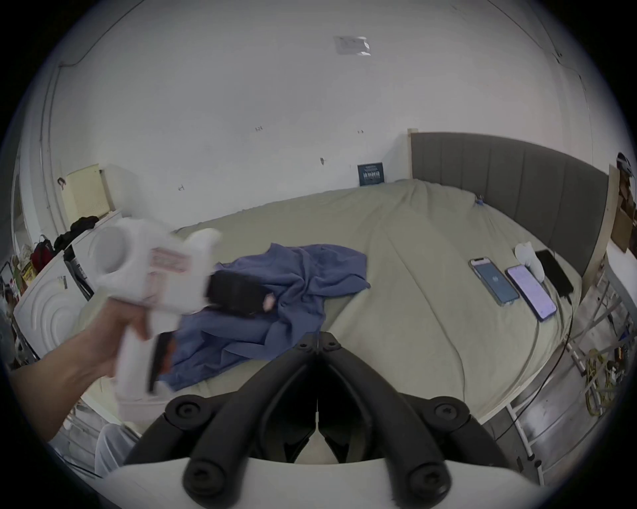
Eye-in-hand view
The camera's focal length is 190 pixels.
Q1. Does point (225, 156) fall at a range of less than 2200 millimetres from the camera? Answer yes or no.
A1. yes

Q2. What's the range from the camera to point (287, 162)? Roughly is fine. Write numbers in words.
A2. one thousand seventy-two millimetres

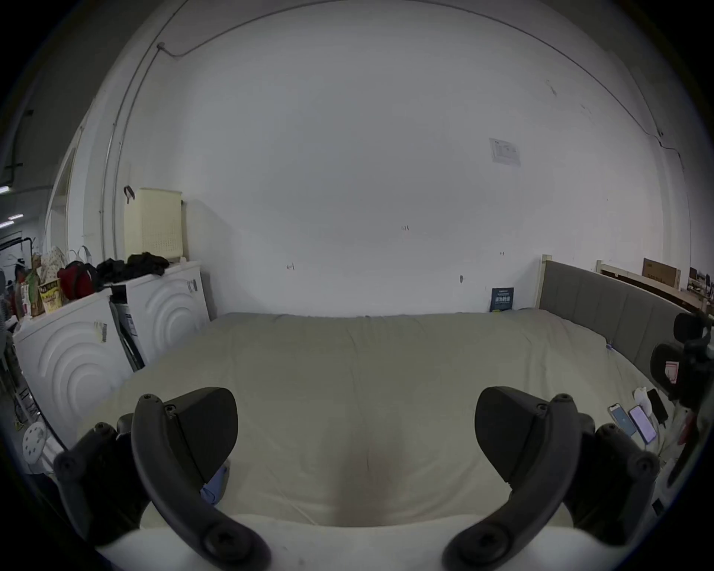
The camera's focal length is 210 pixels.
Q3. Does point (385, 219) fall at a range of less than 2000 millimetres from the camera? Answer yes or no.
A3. yes

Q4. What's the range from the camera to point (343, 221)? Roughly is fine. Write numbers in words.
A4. one thousand one hundred five millimetres

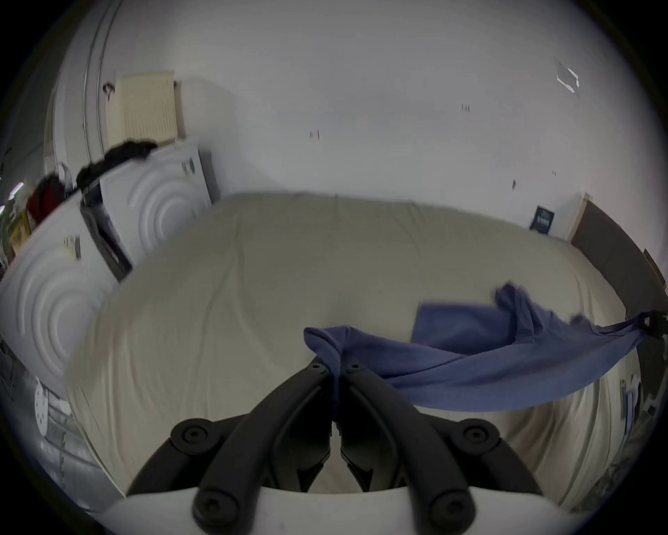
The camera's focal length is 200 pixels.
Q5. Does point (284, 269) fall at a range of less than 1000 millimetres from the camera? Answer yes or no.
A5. yes

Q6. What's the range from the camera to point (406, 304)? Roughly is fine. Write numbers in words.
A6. three hundred forty-one millimetres

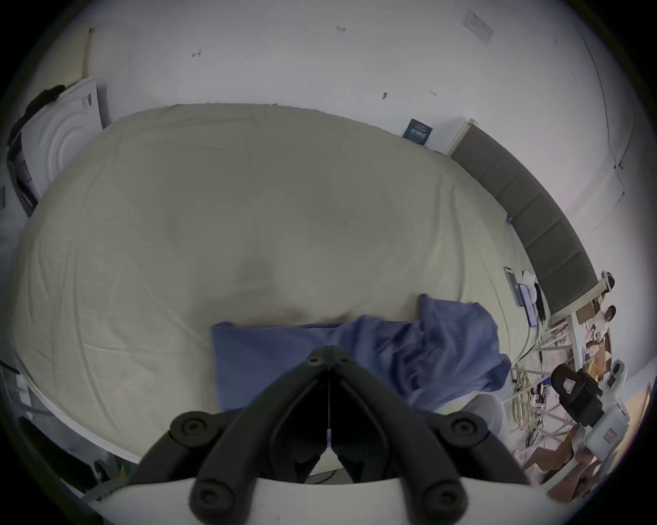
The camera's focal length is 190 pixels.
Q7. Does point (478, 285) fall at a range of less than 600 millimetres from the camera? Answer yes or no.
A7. yes

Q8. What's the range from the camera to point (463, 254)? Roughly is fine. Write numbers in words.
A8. four hundred twenty-seven millimetres

